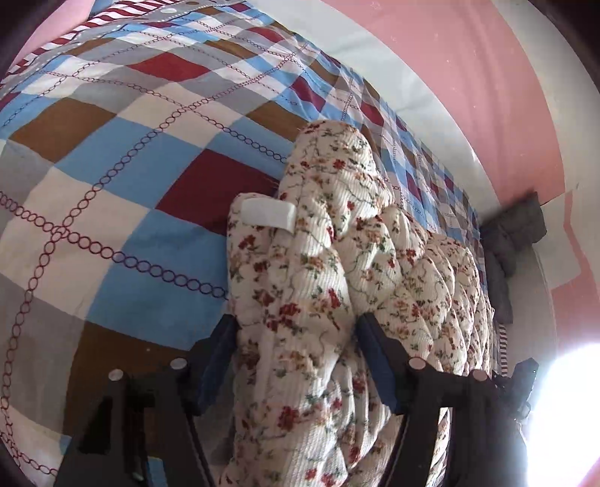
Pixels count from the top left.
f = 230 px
Give me the depth of the checked bedsheet at (112, 168). Tell me briefly. Its depth is about 4.3 in.
What depth does the camera see the white label at (268, 214) at? Tell me briefly. Approximately 4.1 in.
Guess how far the surface at (443, 227) is from the lens. Tell me briefly. Roughly 20.4 in.
How far into the scene is the surface at (484, 163), counting from the camera? Tell me briefly. Somewhere near 25.7 in.
distance camera the surface at (149, 109)
Tell me briefly. I'd estimate 5.4 in.
what is distance between the surface at (484, 163) and the checked bedsheet at (112, 168)
Tell me briefly. My estimate is 43.0 in.
